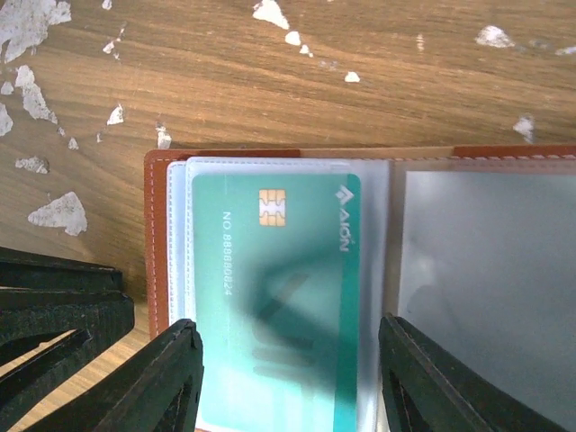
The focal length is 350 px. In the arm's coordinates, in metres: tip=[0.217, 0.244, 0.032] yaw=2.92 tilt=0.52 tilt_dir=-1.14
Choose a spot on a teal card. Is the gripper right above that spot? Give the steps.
Teal card: at (276, 236)
Where the gripper would land: (302, 324)
Error right in the image ≈ -0.008 m
Error up in the image ≈ 0.027 m
Image right, in the arm's axes = (cos(yaw), sin(yaw)) = (cos(2.92), sin(2.92)) = (-0.976, 0.220)
Image up, in the arm's axes = (-sin(yaw), cos(yaw)) = (-0.220, -0.976)
Move = error right · image right + error up · image up = -0.008 · (-0.976, 0.220) + 0.027 · (-0.220, -0.976) = (0.002, -0.028) m
Goal = tip + move = (0.217, 0.244) + (0.002, -0.028) = (0.219, 0.216) m
Distance to move = √(0.002² + (-0.028)²) = 0.028 m
Lined up (within 0.02 m)? 0.028 ≥ 0.02, so no
